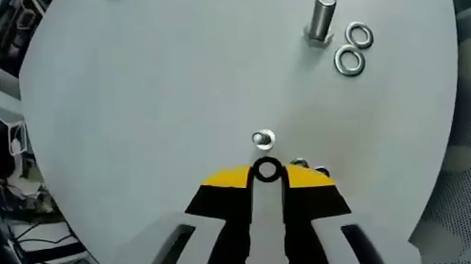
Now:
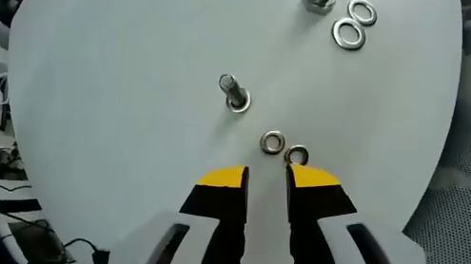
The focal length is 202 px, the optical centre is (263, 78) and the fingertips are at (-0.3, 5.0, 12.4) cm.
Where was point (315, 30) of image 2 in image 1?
[318, 63]
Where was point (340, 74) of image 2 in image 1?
[345, 99]
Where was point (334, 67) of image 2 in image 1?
[339, 94]
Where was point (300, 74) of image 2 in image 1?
[310, 106]
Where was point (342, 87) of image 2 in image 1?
[348, 111]
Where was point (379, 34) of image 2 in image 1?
[377, 54]
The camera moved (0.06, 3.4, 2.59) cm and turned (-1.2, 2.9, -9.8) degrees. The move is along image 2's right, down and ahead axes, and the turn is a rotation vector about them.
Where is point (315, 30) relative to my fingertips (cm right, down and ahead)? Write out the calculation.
Same point in image 1: (318, 63)
Lens distortion: small
Without the rotation = (318, 63) rotated by (1.2, -2.9, 9.8) degrees = (309, 68)
Parallax in y = 68 − 30 = 38 px
Pixels from centre = 68 − 78 = -10 px
Depth = (focal length × move down − pixels from centre × move ahead) / parallax = (202 × 3.4 − (-10) × 2.59) / 38 = (686.8 − (-25.9)) / 38 = 712.7 / 38 = 18.8 cm
Right of the camera ≈ 5.0 cm
Down from the camera ≈ -4.6 cm
Offset = (right, down, depth) − fingertips = (5.0, -4.6, 18.8) − (-0.3, 5.0, 12.4) = (5.3, -9.6, 6.4) cm
Between the fingers? no
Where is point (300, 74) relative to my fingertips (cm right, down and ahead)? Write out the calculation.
Same point in image 1: (310, 106)
Lens distortion: small
Without the rotation = (310, 106) rotated by (1.2, -2.9, 9.8) degrees = (294, 108)
Parallax in y = 108 − 74 = 34 px
Pixels from centre = 108 − 78 = 30 px
Depth = (focal length × move down − pixels from centre × move ahead) / parallax = (202 × 3.4 − 30 × 2.59) / 34 = (686.8 − 77.7) / 34 = 609.1 / 34 = 17.9 cm
Right of the camera = (x − centre x) × depth / focal length = (300 − 263) × 17.9 / 202 = 3.3 cm
Down from the camera = (y − centre y) × depth / focal length = (74 − 78) × 17.9 / 202 = -0.4 cm
Offset = (right, down, depth) − fingertips = (3.3, -0.4, 17.9) − (-0.3, 5.0, 12.4) = (3.6, -5.4, 5.5) cm
Between the fingers? no
